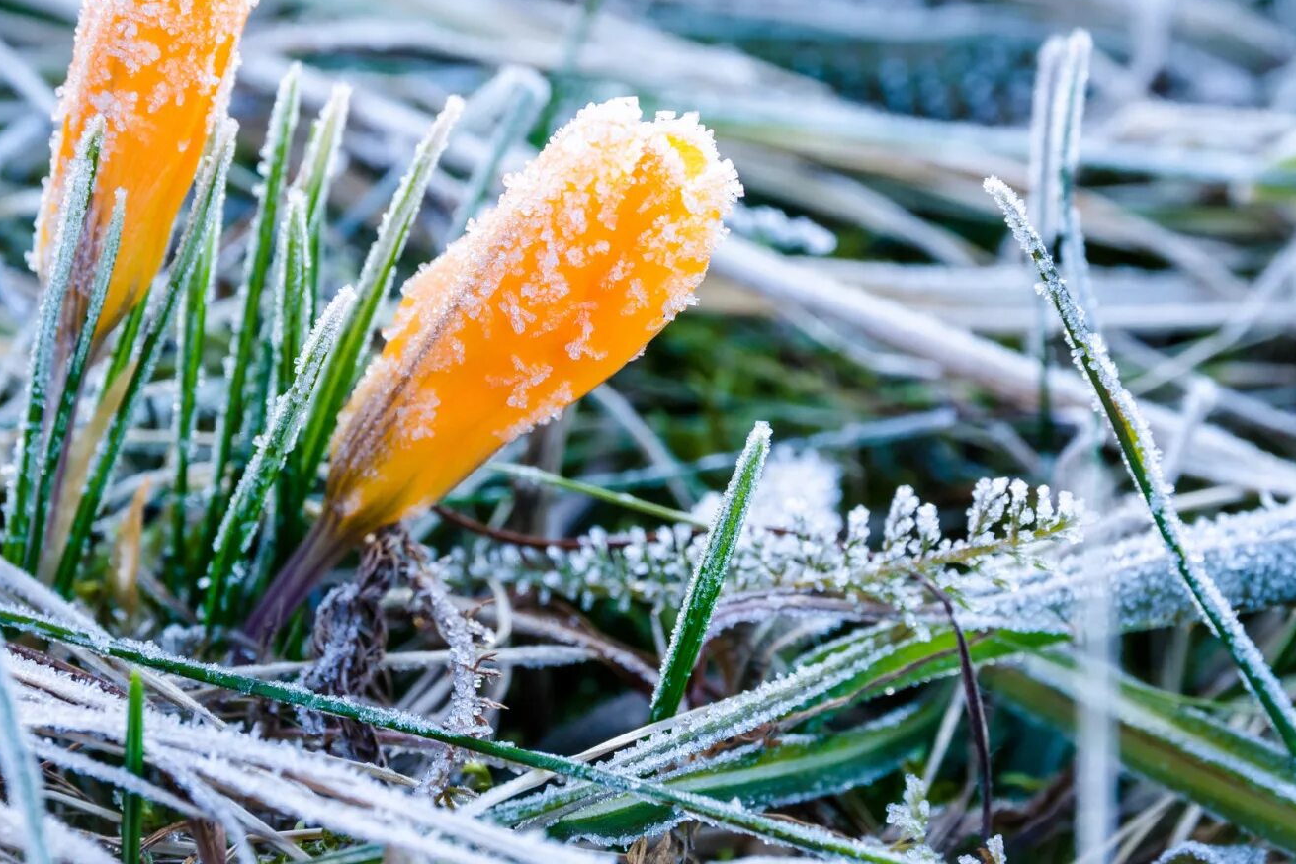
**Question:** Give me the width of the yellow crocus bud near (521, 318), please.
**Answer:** 0.013 m

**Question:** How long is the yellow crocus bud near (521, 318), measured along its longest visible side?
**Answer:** 0.045 m

